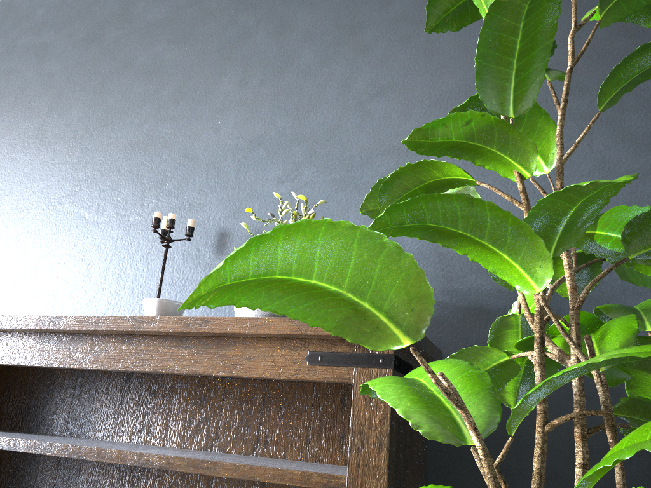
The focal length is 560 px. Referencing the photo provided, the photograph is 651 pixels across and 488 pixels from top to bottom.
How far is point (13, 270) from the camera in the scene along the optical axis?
2.30m

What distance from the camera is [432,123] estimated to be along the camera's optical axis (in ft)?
2.91

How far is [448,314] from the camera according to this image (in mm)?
1623

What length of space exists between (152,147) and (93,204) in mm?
333

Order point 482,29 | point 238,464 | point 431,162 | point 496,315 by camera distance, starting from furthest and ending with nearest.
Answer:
point 496,315
point 238,464
point 431,162
point 482,29

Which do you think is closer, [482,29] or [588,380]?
[482,29]

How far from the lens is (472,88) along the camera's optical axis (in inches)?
71.9

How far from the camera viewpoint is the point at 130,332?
1.43 meters

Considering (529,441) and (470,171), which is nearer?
(529,441)

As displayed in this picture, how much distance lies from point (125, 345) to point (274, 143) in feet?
3.02

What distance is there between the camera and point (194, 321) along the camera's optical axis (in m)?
1.36

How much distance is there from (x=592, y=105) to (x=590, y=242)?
899mm

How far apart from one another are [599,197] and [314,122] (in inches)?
54.7

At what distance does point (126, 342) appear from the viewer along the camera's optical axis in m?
1.46

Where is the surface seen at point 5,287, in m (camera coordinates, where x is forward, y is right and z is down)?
(2.28, -1.30, 0.14)

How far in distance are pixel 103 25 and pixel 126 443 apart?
6.17 ft

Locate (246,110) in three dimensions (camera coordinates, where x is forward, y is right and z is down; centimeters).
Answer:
(213, -30, -54)

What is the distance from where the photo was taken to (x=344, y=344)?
1.26 metres

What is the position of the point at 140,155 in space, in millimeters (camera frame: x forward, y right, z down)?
(2250, -737, -390)

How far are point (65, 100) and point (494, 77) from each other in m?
2.18

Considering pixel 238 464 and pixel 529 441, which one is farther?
pixel 529 441

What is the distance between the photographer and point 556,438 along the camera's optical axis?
1.43 meters

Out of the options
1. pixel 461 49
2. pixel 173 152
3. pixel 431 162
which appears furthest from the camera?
pixel 173 152
